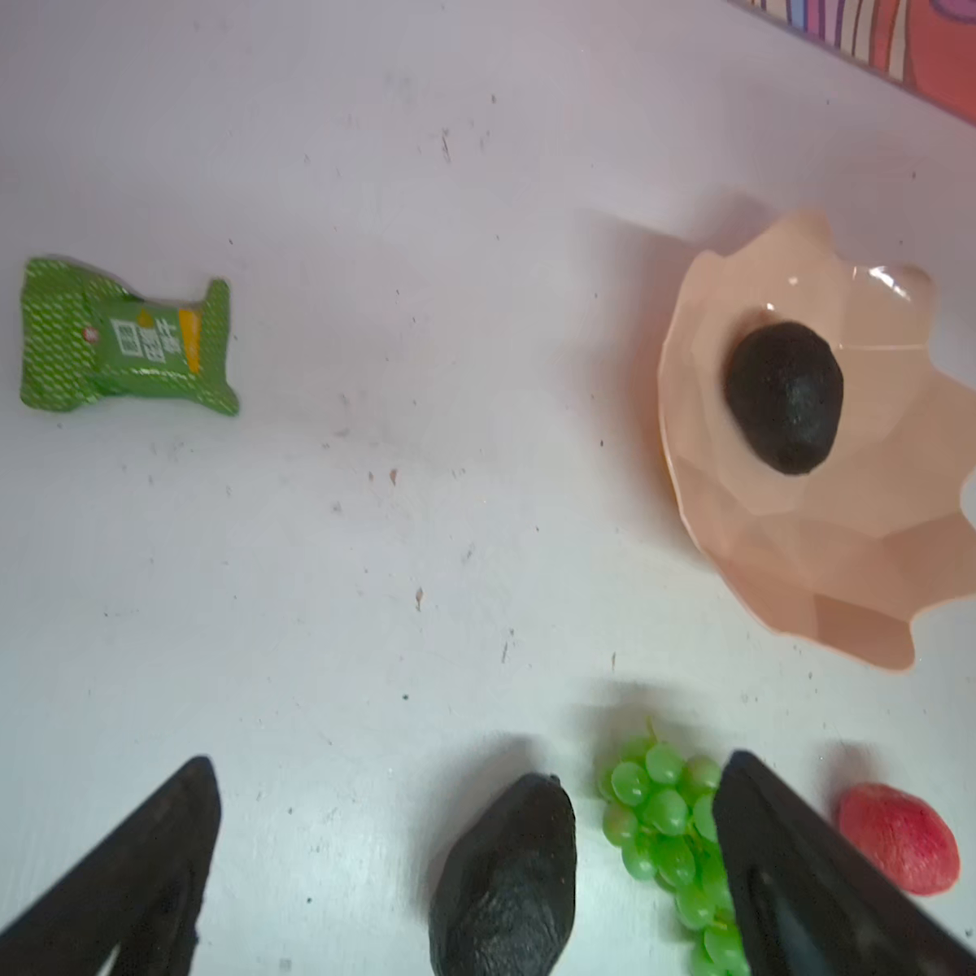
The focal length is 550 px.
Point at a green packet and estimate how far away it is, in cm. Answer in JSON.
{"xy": [111, 343], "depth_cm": 25.4}
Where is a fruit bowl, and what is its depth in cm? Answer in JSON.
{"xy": [843, 546], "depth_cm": 36.4}
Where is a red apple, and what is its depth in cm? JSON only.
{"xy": [886, 821], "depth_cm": 31.5}
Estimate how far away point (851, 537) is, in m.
0.37
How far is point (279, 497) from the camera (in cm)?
28.3
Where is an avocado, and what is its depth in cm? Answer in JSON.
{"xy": [500, 920], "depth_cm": 23.3}
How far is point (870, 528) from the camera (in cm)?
37.0
